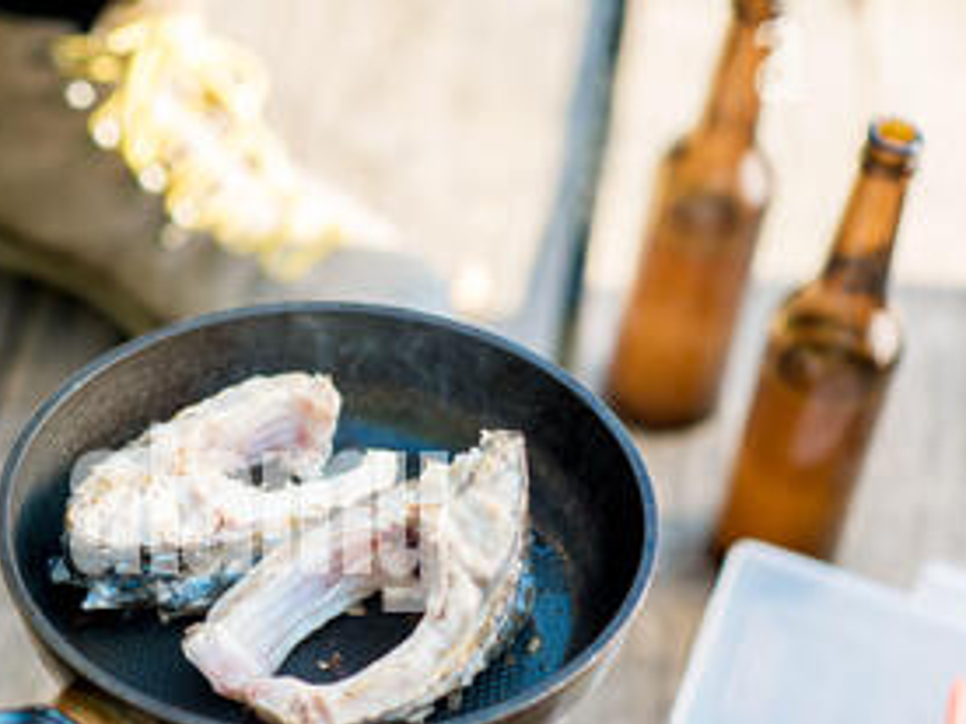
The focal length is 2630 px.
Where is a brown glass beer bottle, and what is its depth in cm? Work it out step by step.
Position in the image: (824, 372)
Edge pixels: (771, 540), (901, 120)
Size in the image = sqrt((901 - 771)^2 + (540 - 120)^2) = 440 px
Actual size: about 19.0 cm
Distance = focal length * actual size / size in the image = 2630 * 19.0 / 440 = 113.6 cm
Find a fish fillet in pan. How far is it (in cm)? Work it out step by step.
Position in the image: (211, 494)
Edge pixels: (54, 575), (337, 417)
Size in the image = sqrt((337 - 54)^2 + (575 - 417)^2) = 324 px
Actual size: about 11.2 cm
Distance = focal length * actual size / size in the image = 2630 * 11.2 / 324 = 90.9 cm
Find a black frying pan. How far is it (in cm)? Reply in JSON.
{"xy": [145, 648], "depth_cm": 90.4}
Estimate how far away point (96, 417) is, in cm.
94.1
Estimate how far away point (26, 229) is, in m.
1.319
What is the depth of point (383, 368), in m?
0.973
